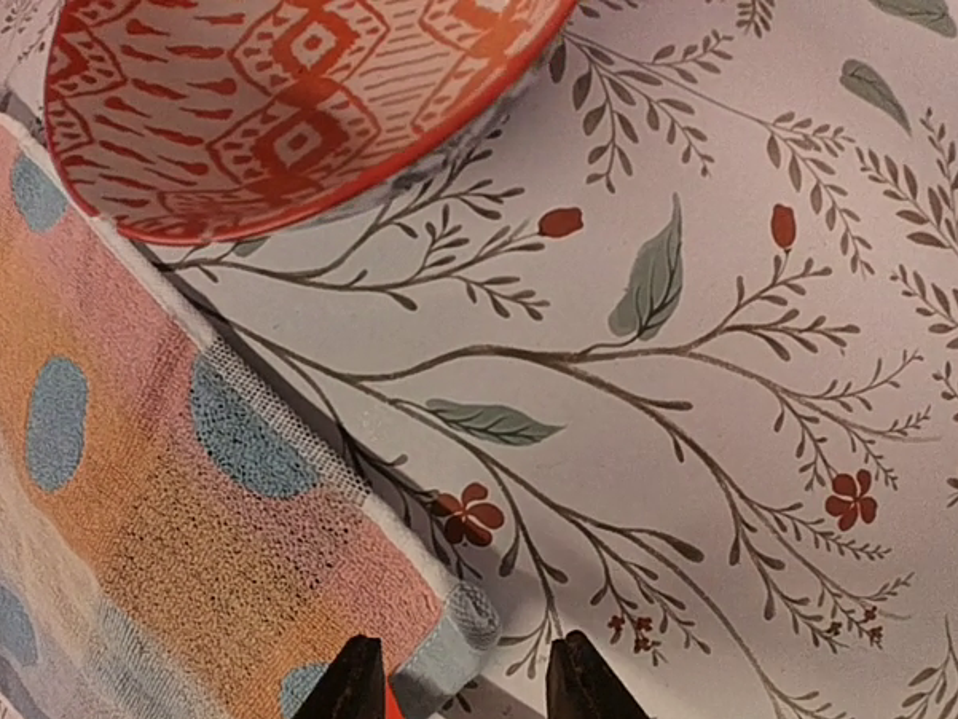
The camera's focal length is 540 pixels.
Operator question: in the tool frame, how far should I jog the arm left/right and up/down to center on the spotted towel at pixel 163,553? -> left 9.2 cm, down 2.3 cm
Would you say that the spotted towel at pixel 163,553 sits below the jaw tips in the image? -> no
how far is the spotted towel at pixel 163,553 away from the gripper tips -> 10.5 cm
